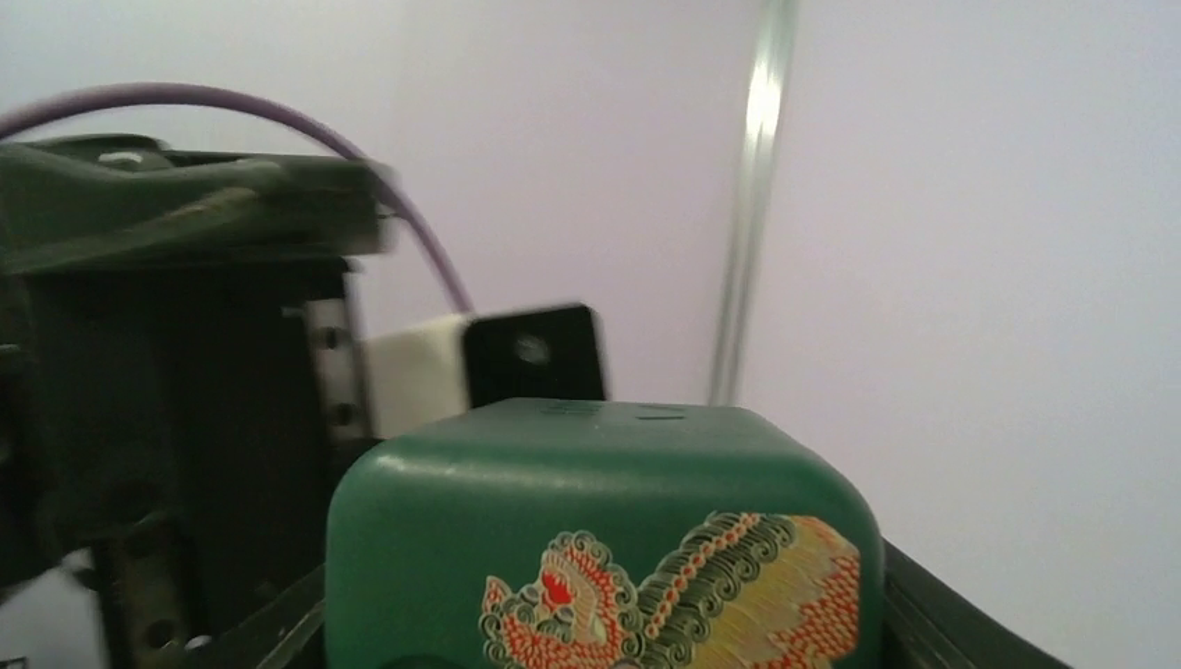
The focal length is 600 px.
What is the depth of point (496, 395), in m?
0.169
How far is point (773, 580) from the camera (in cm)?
5.5
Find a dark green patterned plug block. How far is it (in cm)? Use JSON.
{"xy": [567, 535], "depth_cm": 5.7}
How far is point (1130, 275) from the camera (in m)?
0.432
